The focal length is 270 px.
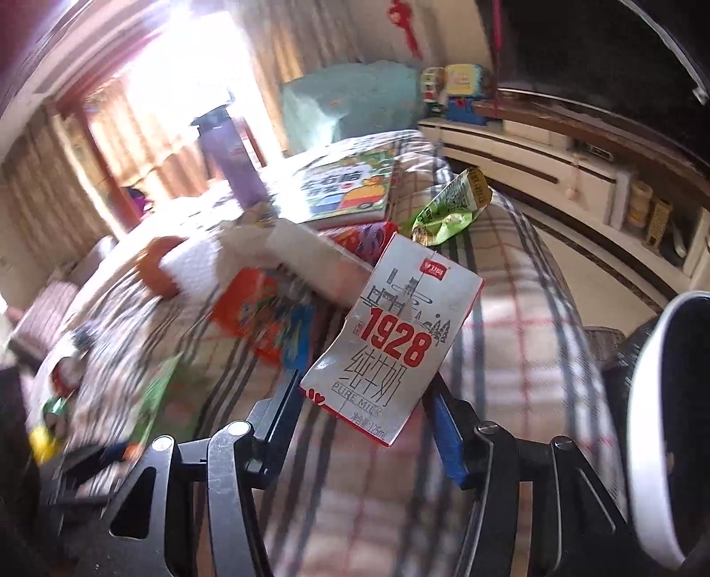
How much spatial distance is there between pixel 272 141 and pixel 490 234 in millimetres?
2374

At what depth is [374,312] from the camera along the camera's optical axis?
0.12m

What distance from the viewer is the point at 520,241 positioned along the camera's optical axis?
19.4 centimetres

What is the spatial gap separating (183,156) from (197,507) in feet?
12.49

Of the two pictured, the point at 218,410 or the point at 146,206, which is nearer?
the point at 218,410

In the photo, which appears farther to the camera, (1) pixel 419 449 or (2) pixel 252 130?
(2) pixel 252 130

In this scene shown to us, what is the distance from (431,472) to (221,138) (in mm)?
468

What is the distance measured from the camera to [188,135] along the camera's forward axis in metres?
2.41

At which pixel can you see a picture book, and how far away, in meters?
(346, 187), 0.295 meters

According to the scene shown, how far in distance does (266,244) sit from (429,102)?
1623 mm

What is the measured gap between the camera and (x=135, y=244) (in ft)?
4.09

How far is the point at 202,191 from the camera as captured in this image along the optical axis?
2.92 m

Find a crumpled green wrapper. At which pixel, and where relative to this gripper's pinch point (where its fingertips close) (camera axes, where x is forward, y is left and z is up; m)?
[448,208], offset (0.091, -0.076, 0.121)

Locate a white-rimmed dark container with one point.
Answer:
(652, 421)

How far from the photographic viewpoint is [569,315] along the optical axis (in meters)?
0.14

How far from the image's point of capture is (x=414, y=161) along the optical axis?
1.134 ft

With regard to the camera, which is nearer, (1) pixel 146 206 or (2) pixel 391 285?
(2) pixel 391 285

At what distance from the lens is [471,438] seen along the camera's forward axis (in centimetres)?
7.3

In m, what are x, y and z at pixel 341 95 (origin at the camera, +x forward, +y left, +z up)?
(1.313, 0.118, 1.283)

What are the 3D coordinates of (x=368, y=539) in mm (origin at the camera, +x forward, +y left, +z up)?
(94, -4, -111)
